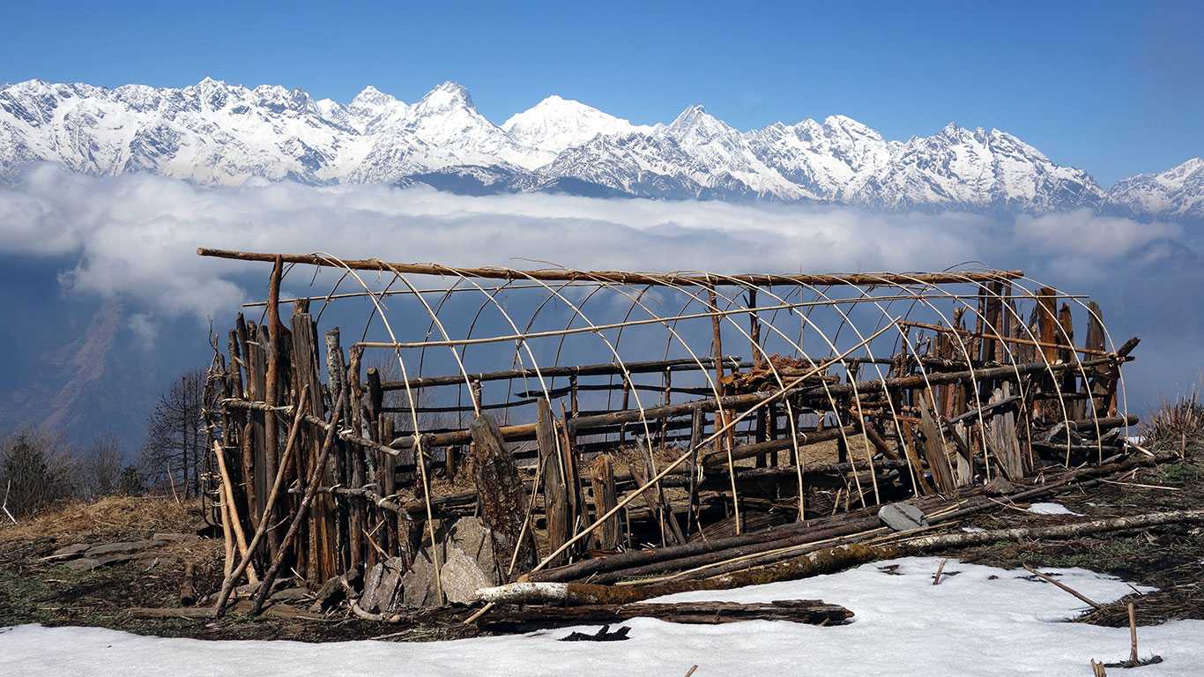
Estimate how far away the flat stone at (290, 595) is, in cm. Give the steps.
Edges: (270, 596), (311, 596)
Physical span: about 36.1 cm
Apparent span = 311 - 270 = 41 px
Focal length: about 940 px
Distance from the camera = focal length * physical span / apparent span = 940 * 36.1 / 41 = 827.7 cm
